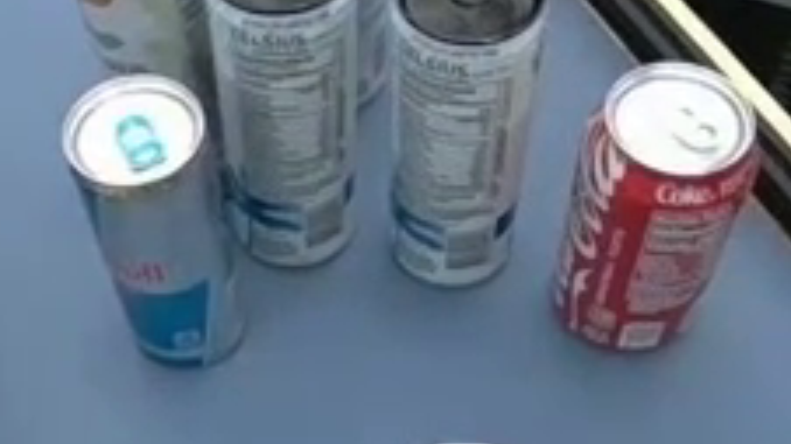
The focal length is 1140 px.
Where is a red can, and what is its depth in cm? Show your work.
Pixel: (670, 148)
Edge pixels: (576, 192), (734, 223)
Size in the image = √((734 - 576)² + (223 - 192)²) = 161 px
True size ≈ 5.9 cm
Depth = focal length × true size / size in the image = 1140 × 5.9 / 161 = 41.8 cm
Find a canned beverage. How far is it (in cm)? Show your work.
Pixel: (467, 15)
Edge pixels: (397, 113), (530, 113)
Size in the image = 530 - 397 = 133 px
True size ≈ 5.0 cm
Depth = focal length × true size / size in the image = 1140 × 5.0 / 133 = 42.9 cm
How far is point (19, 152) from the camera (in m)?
0.59
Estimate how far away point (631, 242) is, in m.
0.43
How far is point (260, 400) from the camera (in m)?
0.51
